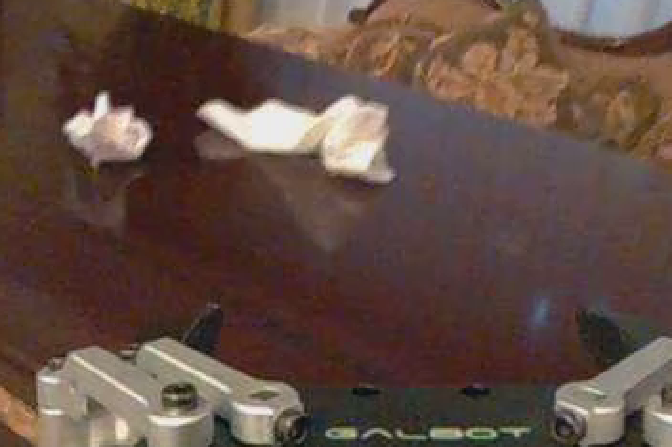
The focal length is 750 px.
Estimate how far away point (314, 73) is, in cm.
66.1
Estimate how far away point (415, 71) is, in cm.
165.5
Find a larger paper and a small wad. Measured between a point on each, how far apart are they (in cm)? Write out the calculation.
Larger paper: pixel (302, 134), depth ≈ 44.2 cm
Small wad: pixel (109, 130), depth ≈ 39.5 cm
Difference across the image ≈ 9.8 cm
Depth difference = 44.2 − 39.5 = 4.7 cm
Total distance = √(difference across the image² + depth difference²) = √(9.8² + 4.7²) = 10.9 cm
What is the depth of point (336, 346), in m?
0.284
